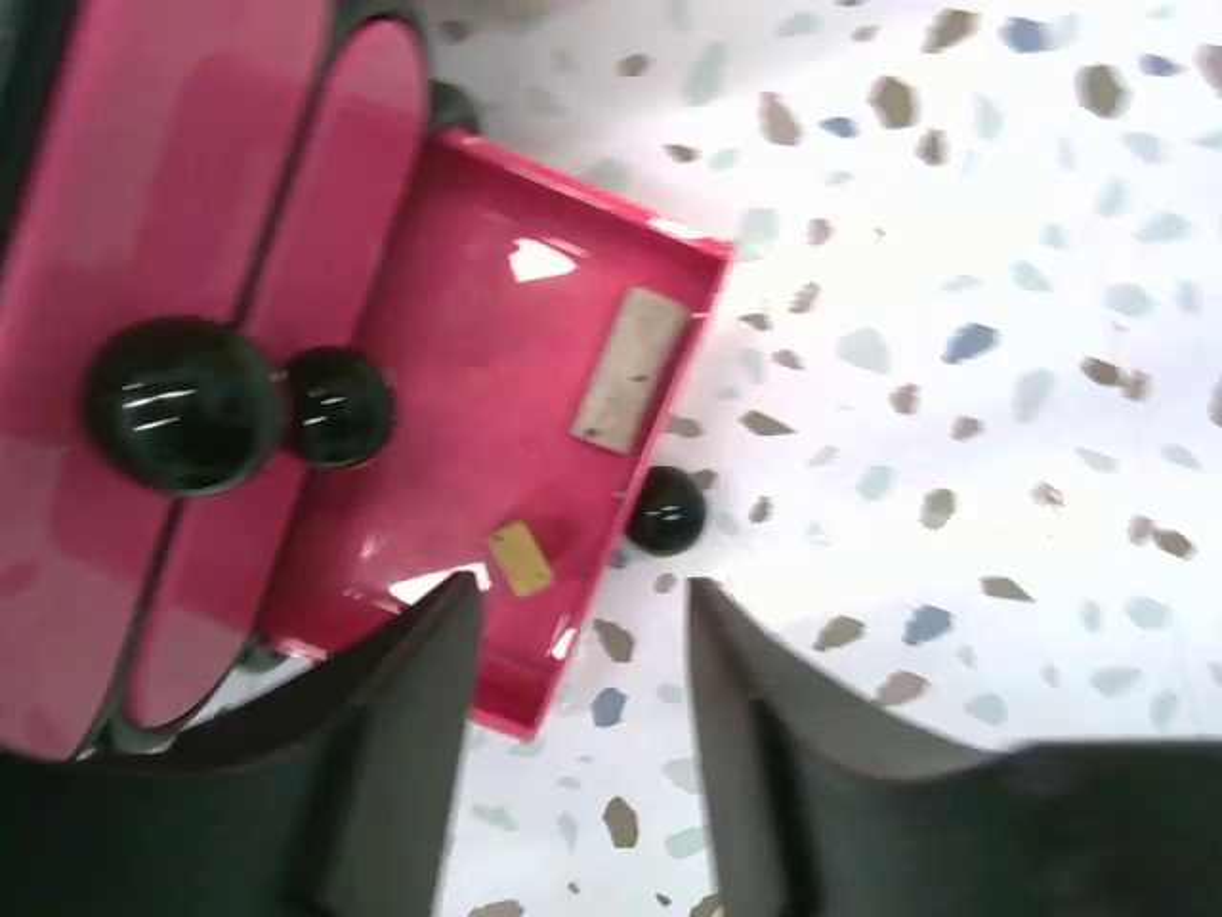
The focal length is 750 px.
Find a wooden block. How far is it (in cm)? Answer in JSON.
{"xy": [631, 369], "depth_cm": 26.5}
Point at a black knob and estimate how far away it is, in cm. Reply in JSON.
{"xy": [663, 512], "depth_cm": 23.9}
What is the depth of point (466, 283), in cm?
26.3
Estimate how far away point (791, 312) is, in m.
0.266
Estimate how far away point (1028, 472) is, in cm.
26.6
